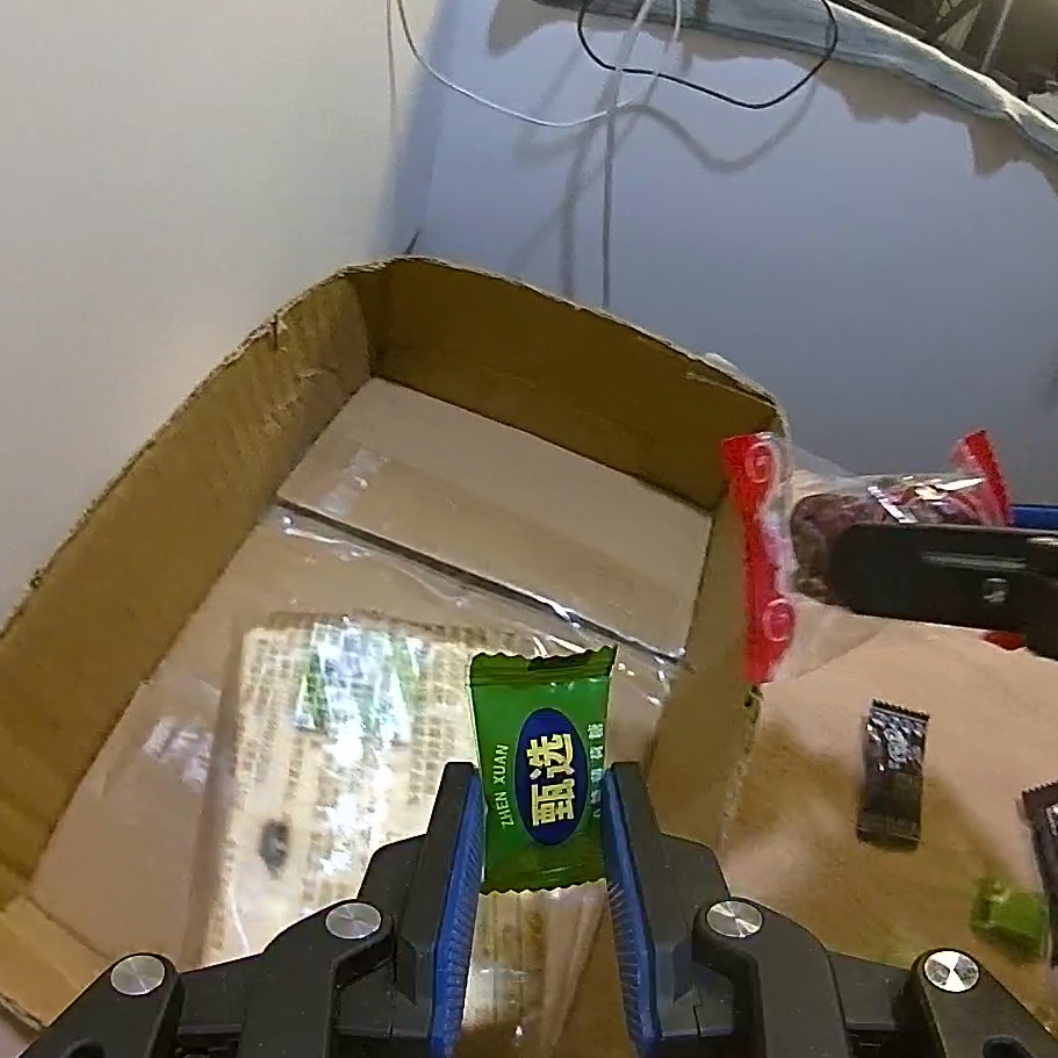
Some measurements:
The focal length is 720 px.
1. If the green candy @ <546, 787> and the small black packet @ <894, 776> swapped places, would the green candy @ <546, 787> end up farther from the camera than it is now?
Yes.
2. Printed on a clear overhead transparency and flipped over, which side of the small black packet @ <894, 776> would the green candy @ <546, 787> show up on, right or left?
Right.
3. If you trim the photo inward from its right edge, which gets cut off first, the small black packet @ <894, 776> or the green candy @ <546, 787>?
The small black packet.
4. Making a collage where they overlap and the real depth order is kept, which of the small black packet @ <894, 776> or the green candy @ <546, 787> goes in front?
The green candy.
